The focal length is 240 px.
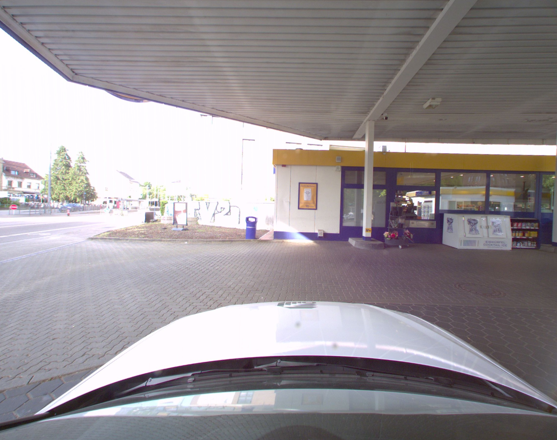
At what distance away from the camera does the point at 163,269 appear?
6030 mm

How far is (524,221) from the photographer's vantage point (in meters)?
8.14

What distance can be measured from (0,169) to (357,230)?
311 feet

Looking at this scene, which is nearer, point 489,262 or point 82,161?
point 489,262

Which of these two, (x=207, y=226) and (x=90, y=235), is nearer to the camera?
(x=90, y=235)

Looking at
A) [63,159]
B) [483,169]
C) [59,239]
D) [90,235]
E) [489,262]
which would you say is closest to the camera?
[489,262]

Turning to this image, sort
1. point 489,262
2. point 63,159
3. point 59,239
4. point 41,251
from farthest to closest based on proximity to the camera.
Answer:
1. point 63,159
2. point 59,239
3. point 41,251
4. point 489,262

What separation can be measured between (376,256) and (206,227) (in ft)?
39.3

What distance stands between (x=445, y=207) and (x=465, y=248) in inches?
89.4

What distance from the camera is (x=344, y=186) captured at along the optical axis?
9.15 meters

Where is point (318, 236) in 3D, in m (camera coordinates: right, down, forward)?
(1.62, 0.64, 9.32)

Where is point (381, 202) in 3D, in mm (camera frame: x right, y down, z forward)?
(4093, -710, 9074)

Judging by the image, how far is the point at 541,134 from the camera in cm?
912

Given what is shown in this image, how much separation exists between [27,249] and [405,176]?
1578 centimetres

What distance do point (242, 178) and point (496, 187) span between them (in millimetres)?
33374

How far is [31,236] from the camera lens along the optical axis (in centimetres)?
1336

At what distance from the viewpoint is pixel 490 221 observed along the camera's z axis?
25.6ft

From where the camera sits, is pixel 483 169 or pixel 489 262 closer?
pixel 489 262

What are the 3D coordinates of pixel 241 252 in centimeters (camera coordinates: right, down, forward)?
(-113, 100, 759)

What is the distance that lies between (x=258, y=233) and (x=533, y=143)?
13.2 metres

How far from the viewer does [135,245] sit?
31.8 ft

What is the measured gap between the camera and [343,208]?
9251 millimetres

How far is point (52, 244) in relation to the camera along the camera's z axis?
10.6m
